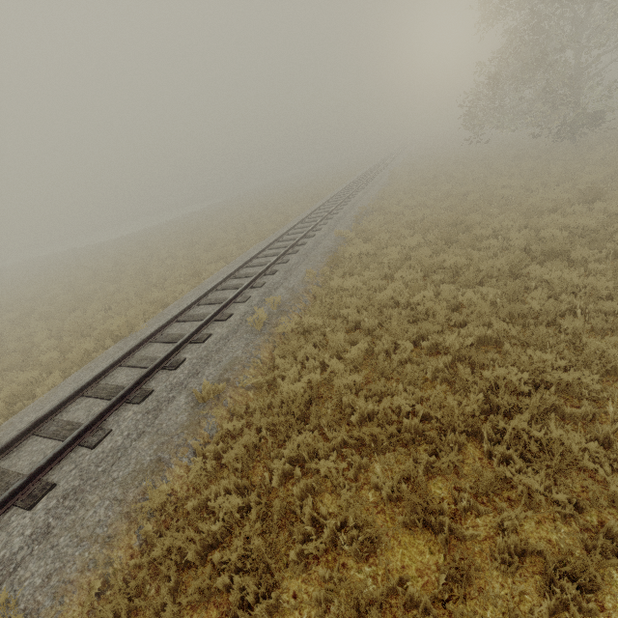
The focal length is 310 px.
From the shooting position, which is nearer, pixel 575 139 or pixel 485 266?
pixel 485 266

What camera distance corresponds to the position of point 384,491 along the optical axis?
4.14m

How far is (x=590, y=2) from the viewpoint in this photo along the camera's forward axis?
15.6 m

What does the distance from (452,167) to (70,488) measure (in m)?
28.0

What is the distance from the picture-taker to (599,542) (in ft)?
10.5

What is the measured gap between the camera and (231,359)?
7410 mm

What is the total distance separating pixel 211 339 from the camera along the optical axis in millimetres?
8234

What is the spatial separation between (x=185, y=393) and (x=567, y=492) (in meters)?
6.45

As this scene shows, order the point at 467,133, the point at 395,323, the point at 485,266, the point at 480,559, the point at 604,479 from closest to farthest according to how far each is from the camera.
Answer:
the point at 480,559 < the point at 604,479 < the point at 395,323 < the point at 485,266 < the point at 467,133

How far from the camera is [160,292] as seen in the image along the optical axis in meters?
13.6

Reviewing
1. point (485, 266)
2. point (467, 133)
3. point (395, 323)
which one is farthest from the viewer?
point (467, 133)

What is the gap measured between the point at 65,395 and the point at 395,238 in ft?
39.7

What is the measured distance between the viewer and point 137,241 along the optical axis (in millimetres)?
30516

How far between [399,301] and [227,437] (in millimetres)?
5553

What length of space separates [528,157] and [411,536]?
24012mm

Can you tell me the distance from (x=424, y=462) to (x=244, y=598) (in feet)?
9.20

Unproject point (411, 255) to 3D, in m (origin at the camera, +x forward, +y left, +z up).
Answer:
(11.20, -3.73, 1.94)

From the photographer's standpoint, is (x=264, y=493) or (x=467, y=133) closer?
(x=264, y=493)

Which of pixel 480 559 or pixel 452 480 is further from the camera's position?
pixel 452 480

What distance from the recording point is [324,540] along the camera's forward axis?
3828mm

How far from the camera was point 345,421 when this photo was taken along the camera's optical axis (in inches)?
221
